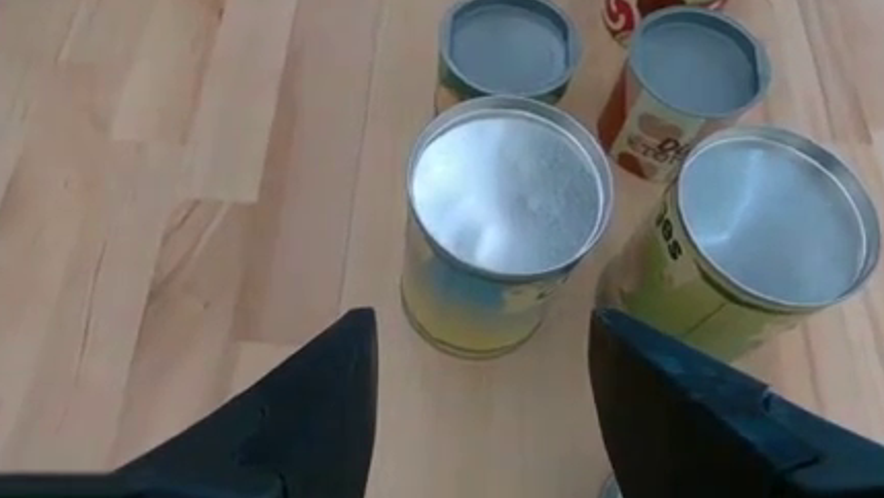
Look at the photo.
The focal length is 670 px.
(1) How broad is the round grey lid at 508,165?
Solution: That'd be about 6.8 cm.
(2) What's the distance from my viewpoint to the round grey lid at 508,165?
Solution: Roughly 22.6 cm from the viewpoint.
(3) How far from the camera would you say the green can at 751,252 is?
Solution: Maybe 21.6 cm.
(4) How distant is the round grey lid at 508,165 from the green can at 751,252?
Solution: About 8.3 cm.
